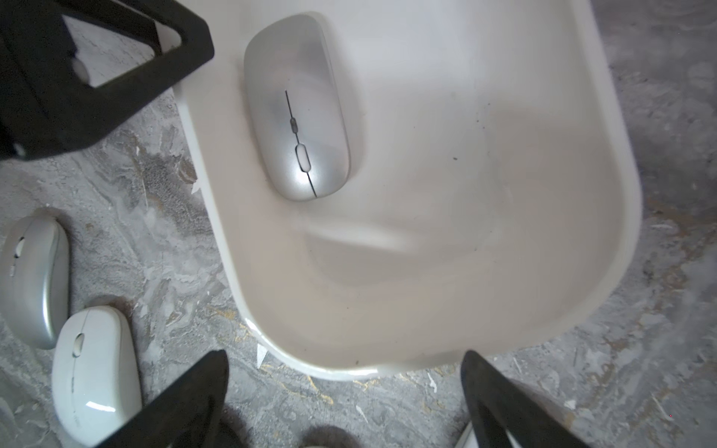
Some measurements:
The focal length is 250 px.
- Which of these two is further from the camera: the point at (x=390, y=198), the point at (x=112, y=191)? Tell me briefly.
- The point at (x=112, y=191) lies farther out.
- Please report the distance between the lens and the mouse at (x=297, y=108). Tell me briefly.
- That's 14.8 cm.
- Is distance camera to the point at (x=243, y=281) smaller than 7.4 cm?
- No
